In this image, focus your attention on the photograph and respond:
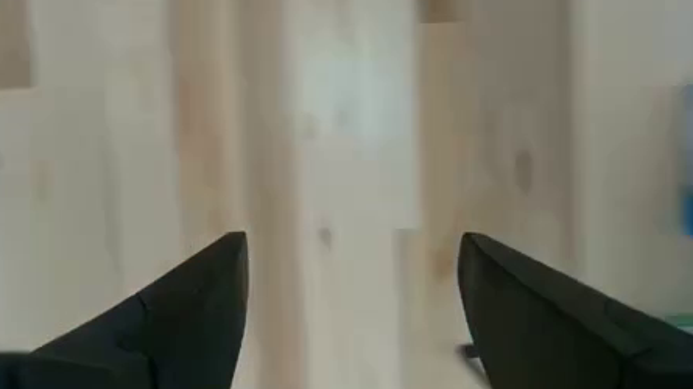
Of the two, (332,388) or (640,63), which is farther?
(332,388)

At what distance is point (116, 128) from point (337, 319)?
0.209 m

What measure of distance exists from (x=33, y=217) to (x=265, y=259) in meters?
0.162

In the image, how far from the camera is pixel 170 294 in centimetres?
7.4

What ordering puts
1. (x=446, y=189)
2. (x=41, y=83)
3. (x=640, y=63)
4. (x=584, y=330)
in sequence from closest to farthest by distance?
(x=584, y=330) < (x=640, y=63) < (x=41, y=83) < (x=446, y=189)

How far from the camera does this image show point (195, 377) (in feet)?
0.235

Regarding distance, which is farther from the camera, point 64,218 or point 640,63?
point 64,218

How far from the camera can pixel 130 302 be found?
0.071 m

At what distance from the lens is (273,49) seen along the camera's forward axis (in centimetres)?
34.4

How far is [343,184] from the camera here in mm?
366

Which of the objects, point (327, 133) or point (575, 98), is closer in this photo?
point (575, 98)

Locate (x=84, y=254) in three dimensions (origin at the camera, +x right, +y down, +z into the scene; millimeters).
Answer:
(-182, 42, 338)

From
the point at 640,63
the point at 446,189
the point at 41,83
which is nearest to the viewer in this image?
the point at 640,63

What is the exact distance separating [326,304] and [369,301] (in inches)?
1.29

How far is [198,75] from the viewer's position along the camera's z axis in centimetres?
33.7

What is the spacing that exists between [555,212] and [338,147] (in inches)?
6.97

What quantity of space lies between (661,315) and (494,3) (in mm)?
233

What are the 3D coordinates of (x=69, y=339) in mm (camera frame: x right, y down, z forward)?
(-34, 18, 60)

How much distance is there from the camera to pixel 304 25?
1.133 feet

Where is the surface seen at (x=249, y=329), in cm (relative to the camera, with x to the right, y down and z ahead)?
(-7.1, 9.8, 36.7)

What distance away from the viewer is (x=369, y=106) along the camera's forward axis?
36.2 cm

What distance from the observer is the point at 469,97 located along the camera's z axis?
14.77 inches

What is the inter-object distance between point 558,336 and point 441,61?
319mm
